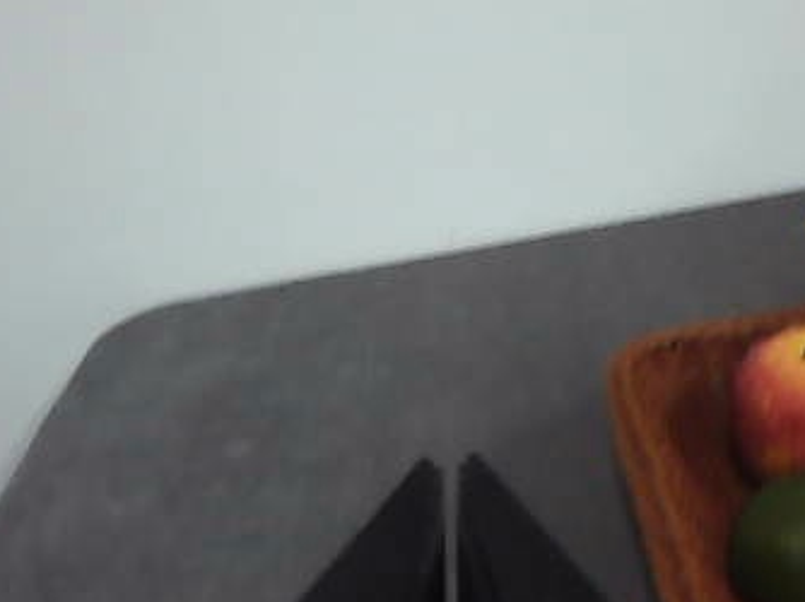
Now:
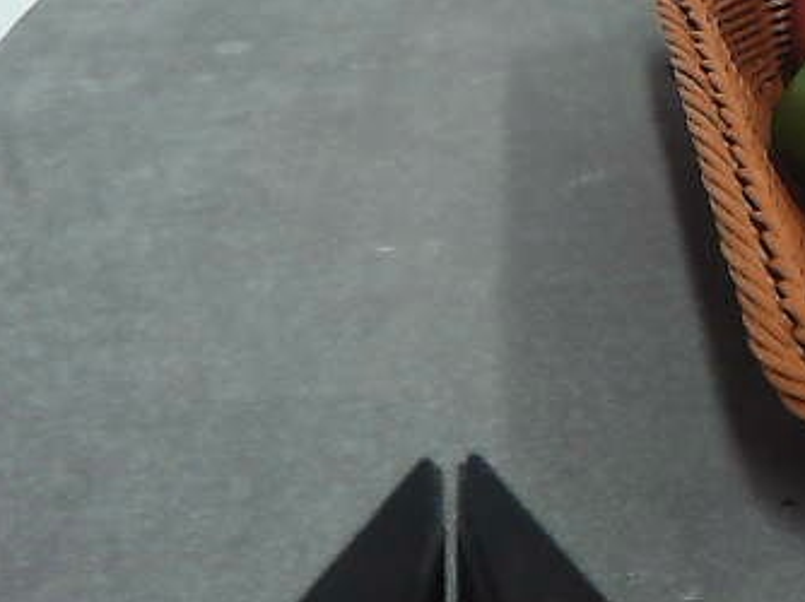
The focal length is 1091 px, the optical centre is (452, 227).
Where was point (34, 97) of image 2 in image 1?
[63, 524]
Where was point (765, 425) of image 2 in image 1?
out of view
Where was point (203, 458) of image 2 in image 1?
out of view
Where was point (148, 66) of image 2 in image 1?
[164, 477]
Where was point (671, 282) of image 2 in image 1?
out of view
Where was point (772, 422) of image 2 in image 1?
out of view
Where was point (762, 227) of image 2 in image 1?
out of view
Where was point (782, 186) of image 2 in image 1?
out of view
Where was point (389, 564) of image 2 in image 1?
on the gripper
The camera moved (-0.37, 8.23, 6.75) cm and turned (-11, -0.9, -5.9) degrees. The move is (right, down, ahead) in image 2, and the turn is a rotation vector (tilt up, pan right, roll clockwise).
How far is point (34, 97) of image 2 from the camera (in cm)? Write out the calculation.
In image 1: (63, 524)
Lens distortion: small
Corrected for the turn = (63, 524) rotated by (11, 0.9, 5.9) degrees = (76, 268)
Shift in y = 268 − 97 = 171 px
Pixels from centre = 268 − 227 = 41 px
Depth = (focal length × move down − pixels from centre × move ahead) / shift = (1091 × 8.23 − 41 × 6.75) / 171 = (8978.93 − 276.75) / 171 = 8702.18 / 171 = 50.9 cm
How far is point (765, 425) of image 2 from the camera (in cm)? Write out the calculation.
In image 1: out of view, so can't triangulate
Estimated depth ≈ 28.7 cm
